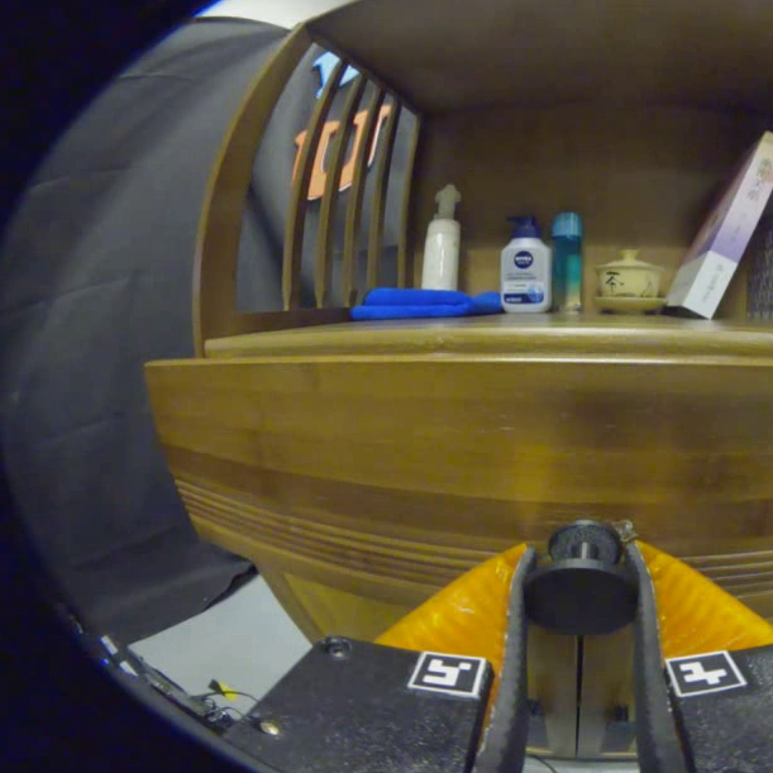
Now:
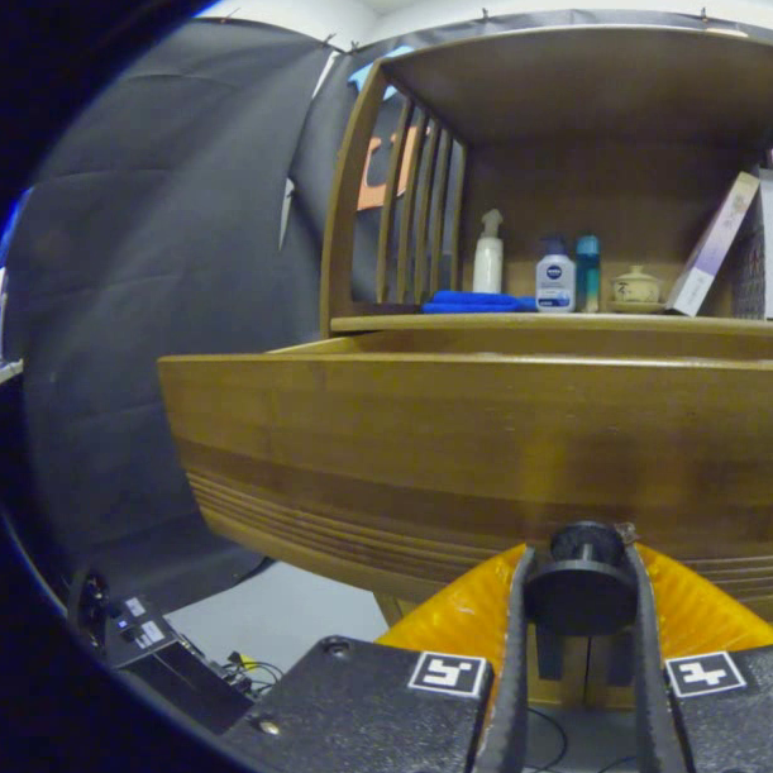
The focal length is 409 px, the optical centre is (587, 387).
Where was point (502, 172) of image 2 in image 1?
[461, 143]
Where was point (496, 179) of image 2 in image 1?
[453, 150]
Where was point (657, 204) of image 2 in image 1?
[652, 177]
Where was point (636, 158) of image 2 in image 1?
[627, 123]
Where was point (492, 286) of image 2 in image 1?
[446, 279]
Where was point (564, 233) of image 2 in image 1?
[537, 211]
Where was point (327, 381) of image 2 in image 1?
moved
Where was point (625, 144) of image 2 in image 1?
[612, 107]
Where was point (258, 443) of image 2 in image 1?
moved
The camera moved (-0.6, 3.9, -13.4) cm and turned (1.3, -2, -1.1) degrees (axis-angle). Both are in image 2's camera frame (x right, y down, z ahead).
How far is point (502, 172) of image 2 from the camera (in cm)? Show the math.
Match in image 1: (461, 143)
Lens distortion: too large to triangulate
Depth: about 60.9 cm
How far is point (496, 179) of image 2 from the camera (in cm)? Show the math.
Match in image 1: (453, 150)
Lens distortion: too large to triangulate
Depth: about 61.3 cm
